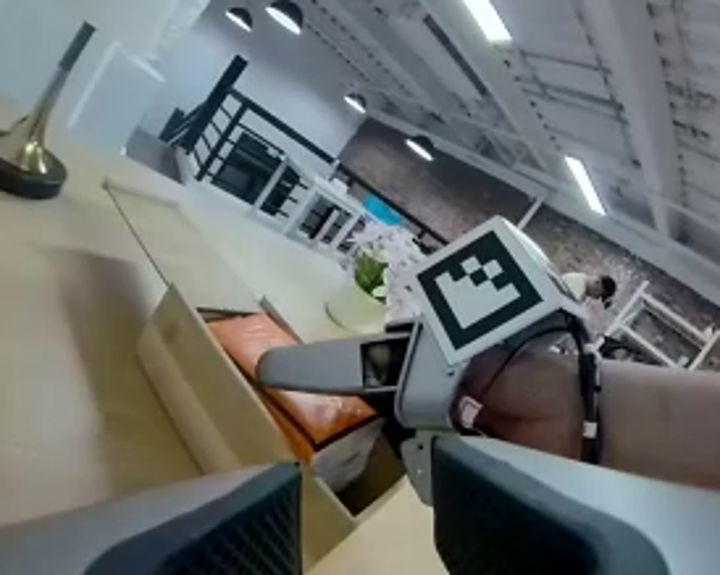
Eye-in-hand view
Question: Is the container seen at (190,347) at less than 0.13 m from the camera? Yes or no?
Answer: No.

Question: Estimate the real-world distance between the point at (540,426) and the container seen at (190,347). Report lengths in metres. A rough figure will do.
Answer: 0.24 m.

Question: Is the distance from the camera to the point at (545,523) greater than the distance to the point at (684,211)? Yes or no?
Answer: No.

